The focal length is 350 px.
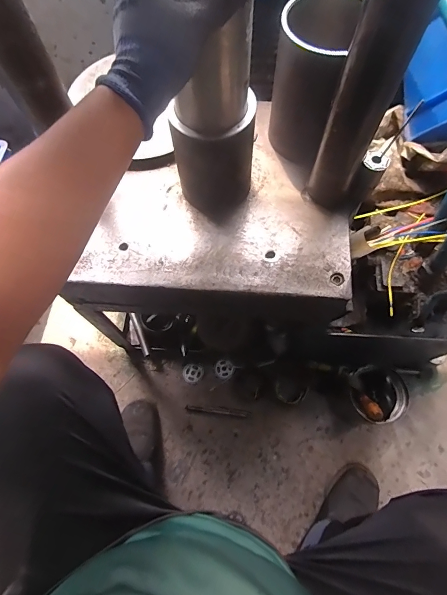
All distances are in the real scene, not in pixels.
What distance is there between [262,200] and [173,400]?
0.548 metres

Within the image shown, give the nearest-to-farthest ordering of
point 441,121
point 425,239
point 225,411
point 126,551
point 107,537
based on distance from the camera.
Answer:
1. point 126,551
2. point 107,537
3. point 425,239
4. point 441,121
5. point 225,411

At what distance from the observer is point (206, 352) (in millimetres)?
848

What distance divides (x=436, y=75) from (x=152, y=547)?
862 millimetres

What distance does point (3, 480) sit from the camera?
0.430 metres

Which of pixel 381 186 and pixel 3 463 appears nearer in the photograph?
pixel 3 463

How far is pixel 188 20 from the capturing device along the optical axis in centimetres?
29.1

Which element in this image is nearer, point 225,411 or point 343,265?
point 343,265

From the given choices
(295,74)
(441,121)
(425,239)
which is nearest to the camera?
(295,74)

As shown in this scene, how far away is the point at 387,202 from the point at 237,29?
0.458m

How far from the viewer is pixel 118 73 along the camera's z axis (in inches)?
11.74

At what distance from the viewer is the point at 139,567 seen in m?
0.358

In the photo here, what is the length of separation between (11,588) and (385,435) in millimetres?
765

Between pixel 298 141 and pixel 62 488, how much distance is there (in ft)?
1.886

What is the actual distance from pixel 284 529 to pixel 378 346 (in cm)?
46.0

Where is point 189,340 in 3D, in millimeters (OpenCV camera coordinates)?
(-88, 110, 914)

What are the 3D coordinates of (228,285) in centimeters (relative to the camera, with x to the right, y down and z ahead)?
(0.8, -1.8, 51.6)

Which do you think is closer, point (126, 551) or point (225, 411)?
point (126, 551)

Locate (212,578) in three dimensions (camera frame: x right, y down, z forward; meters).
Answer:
(-0.011, 0.276, 0.346)

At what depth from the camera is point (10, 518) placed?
42.2 centimetres

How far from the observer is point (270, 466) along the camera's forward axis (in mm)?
817

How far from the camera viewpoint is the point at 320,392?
2.807 feet

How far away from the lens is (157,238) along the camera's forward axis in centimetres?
54.6
